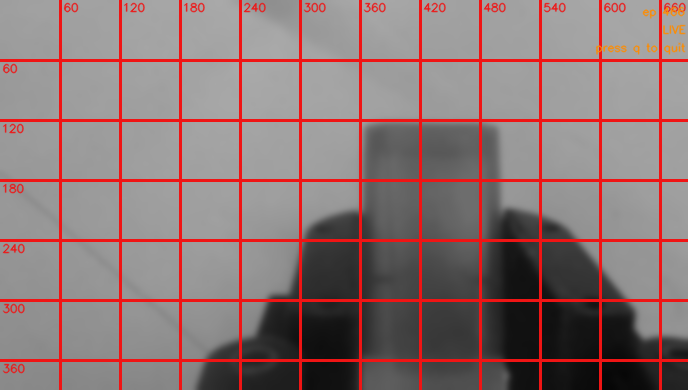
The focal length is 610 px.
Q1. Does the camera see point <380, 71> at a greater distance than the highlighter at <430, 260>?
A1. Yes.

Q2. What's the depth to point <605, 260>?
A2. 6.2 inches.

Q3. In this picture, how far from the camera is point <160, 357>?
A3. 6.2 inches.

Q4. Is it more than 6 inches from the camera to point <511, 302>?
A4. No.

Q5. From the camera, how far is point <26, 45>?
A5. 8.0 inches.

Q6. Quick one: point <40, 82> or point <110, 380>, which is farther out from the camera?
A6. Point <40, 82>.

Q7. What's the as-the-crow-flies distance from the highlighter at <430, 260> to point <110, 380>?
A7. 4.1 inches.

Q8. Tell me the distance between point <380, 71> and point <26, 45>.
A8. 4.5 inches.

